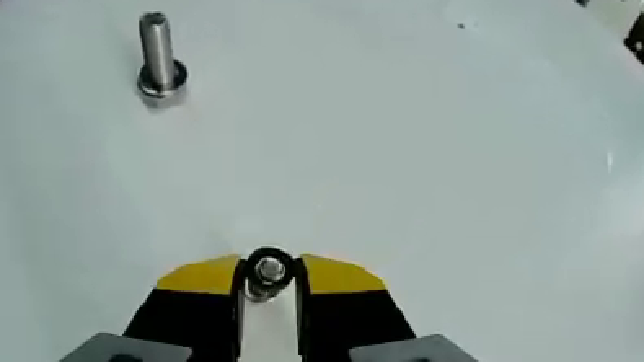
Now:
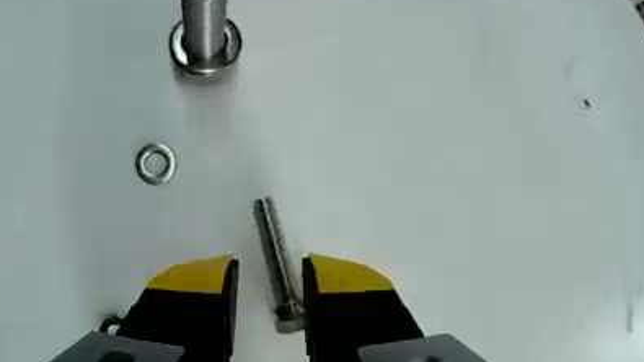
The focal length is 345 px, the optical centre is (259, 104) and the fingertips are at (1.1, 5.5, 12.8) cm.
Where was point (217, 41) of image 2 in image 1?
[171, 70]
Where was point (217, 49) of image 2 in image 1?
[172, 76]
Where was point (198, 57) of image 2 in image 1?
[160, 84]
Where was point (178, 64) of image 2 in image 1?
[145, 94]
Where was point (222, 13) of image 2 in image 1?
[170, 52]
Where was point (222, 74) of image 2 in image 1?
[178, 96]
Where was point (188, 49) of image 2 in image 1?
[151, 80]
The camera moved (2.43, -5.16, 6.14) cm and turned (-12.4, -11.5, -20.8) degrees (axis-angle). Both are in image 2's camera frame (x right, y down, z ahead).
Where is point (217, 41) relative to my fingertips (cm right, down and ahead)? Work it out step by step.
Same point in image 1: (171, 70)
Lens distortion: small
Without the rotation = (171, 70) rotated by (12.4, 11.5, 20.8) degrees = (270, -23)
Shift in y = -23 - 41 = -64 px
Pixels from centre = -23 - 104 = -127 px
Depth = (focal length * move down - pixels from centre * move ahead) / shift = (345 * (-5.16) - (-127) * 6.14) / (-64) = (-1780.2 - (-779.78)) / (-64) = -1000.42 / (-64) = 15.6 cm
Right of the camera = (x - centre x) * depth / focal length = (217 - 259) * 15.6 / 345 = -1.9 cm
Down from the camera = (y - centre y) * depth / focal length = (41 - 104) * 15.6 / 345 = -2.8 cm
Offset = (right, down, depth) - fingertips = (-1.9, -2.8, 15.6) - (1.1, 5.5, 12.8) = (-3.0, -8.3, 2.8) cm
Between the fingers? no
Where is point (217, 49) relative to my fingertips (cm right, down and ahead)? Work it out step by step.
Same point in image 1: (172, 76)
Lens distortion: small
Without the rotation = (172, 76) rotated by (12.4, 11.5, 20.8) degrees = (269, -16)
Shift in y = -16 - 49 = -65 px
Pixels from centre = -16 - 104 = -120 px
Depth = (focal length * move down - pixels from centre * move ahead) / shift = (345 * (-5.16) - (-120) * 6.14) / (-65) = (-1780.2 - (-736.8)) / (-65) = -1043.4 / (-65) = 16.1 cm
Right of the camera = (x - centre x) * depth / focal length = (217 - 259) * 16.1 / 345 = -2.0 cm
Down from the camera = (y - centre y) * depth / focal length = (49 - 104) * 16.1 / 345 = -2.6 cm
Offset = (right, down, depth) - fingertips = (-2.0, -2.6, 16.1) - (1.1, 5.5, 12.8) = (-3.1, -8.1, 3.3) cm
Between the fingers? no
